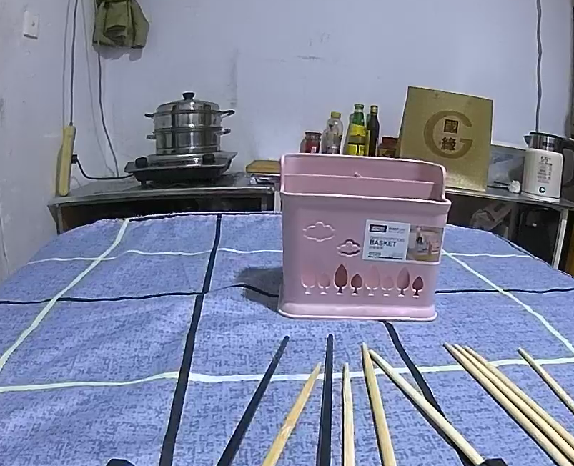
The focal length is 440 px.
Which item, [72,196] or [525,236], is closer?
[72,196]

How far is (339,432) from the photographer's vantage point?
0.751 ft

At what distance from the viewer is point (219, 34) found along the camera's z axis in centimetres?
167.8

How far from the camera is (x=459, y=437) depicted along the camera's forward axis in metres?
0.215

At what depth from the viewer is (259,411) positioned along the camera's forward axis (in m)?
0.246

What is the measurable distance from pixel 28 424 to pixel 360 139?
1621 millimetres

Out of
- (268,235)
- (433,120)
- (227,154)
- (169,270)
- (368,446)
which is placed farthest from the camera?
(227,154)

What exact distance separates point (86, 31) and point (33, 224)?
30.92 inches

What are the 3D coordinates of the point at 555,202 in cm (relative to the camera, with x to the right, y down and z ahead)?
(89.9, -15.2, 130.4)

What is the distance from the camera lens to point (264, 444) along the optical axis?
0.217 m

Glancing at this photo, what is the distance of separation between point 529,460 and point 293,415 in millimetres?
144

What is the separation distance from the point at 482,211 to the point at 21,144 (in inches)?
63.23

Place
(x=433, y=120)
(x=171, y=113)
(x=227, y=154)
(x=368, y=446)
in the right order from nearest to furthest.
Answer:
(x=368, y=446) < (x=433, y=120) < (x=171, y=113) < (x=227, y=154)

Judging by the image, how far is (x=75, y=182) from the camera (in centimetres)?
146.2

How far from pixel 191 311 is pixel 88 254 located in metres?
0.275

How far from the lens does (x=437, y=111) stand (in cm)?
128.7

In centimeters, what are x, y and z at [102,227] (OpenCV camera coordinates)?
(-30.6, -2.1, 69.3)

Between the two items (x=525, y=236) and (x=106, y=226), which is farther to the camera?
(x=525, y=236)

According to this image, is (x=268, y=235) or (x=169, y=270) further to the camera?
(x=268, y=235)

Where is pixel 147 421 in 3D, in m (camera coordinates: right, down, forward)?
(-0.084, 0.107, 0.232)

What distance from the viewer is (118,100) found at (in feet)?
5.674

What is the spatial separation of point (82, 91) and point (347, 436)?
1.615 m

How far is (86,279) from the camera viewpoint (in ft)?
1.553
